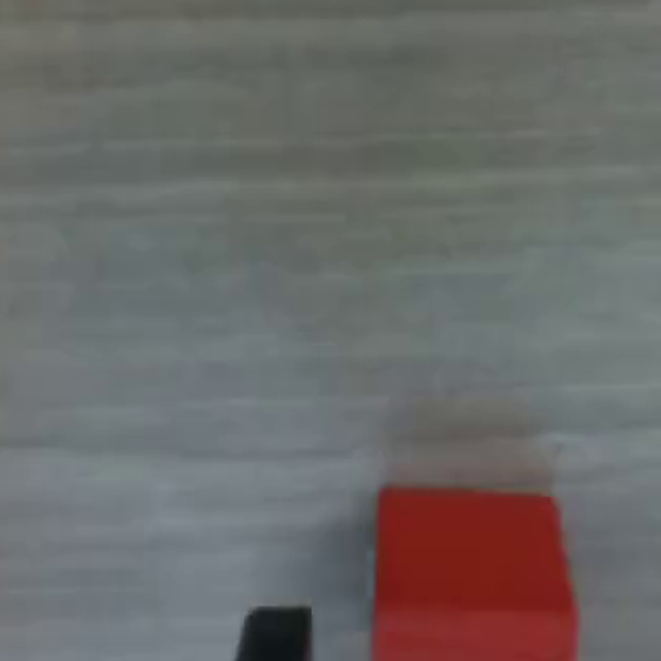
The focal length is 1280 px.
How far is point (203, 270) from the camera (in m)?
0.169
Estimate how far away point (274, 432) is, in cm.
17.7
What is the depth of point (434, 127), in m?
0.162
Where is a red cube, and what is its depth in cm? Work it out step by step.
Position in the image: (476, 605)
Opposite edges: (377, 593), (571, 593)
Apparent span = 571 - 377 = 194 px
Real span ≈ 2.4 cm
Depth = focal length * real span / apparent span = 1280 * 2.4 / 194 = 15.8 cm
